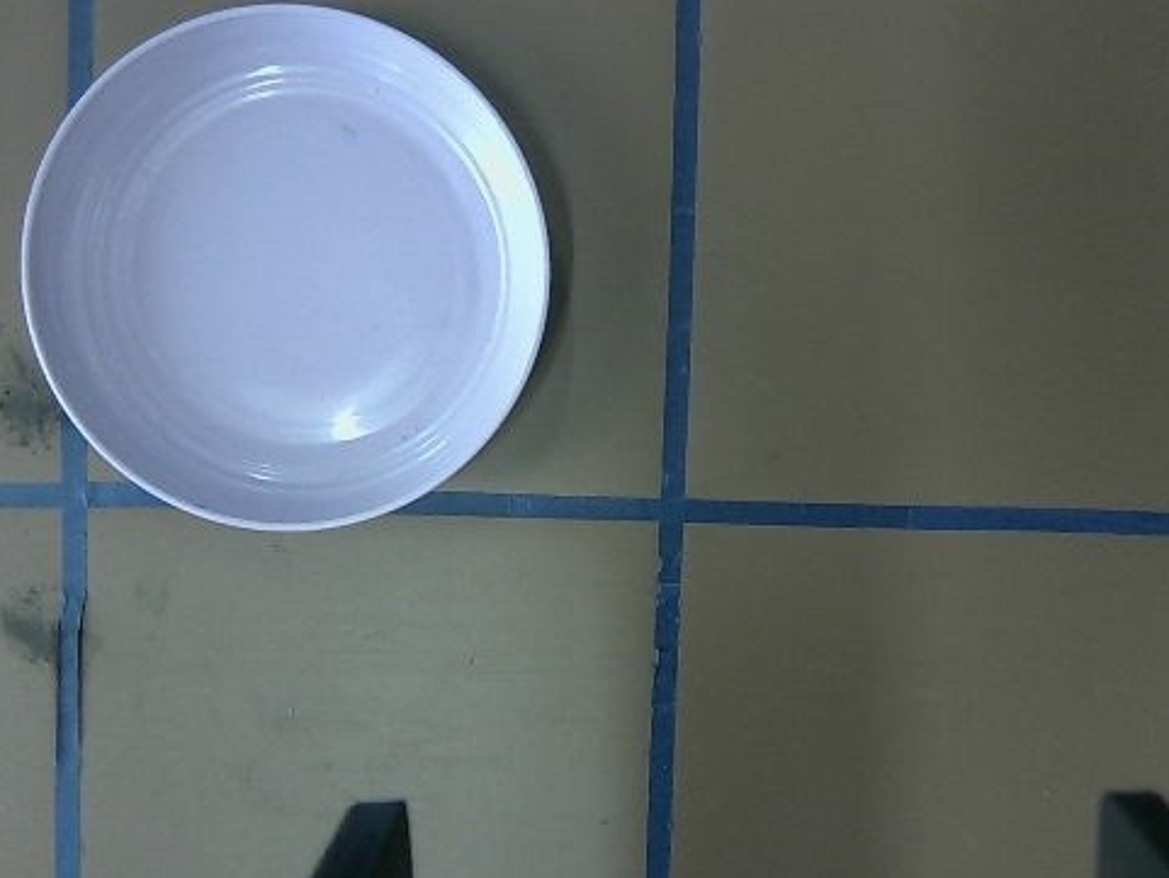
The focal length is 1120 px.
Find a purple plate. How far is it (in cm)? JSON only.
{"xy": [283, 263], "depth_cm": 45.0}
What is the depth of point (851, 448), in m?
0.46
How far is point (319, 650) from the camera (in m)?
0.46
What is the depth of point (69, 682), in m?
0.46
